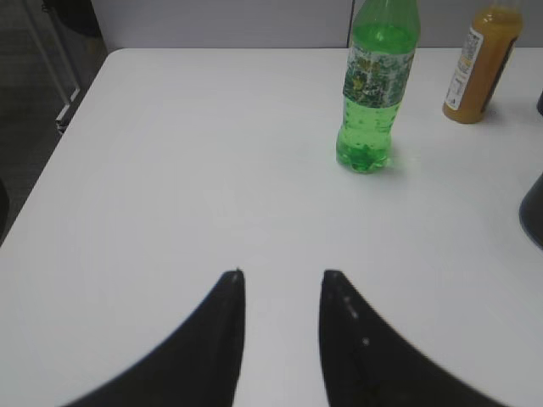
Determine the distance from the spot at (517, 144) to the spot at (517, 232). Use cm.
About 16.0 cm.

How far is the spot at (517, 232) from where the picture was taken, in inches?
About 17.8 in.

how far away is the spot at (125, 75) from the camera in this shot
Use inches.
About 24.8 in.

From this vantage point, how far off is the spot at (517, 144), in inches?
About 21.8 in.

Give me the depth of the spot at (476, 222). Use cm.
About 45.9 cm.

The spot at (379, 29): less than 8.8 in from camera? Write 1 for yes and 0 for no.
0

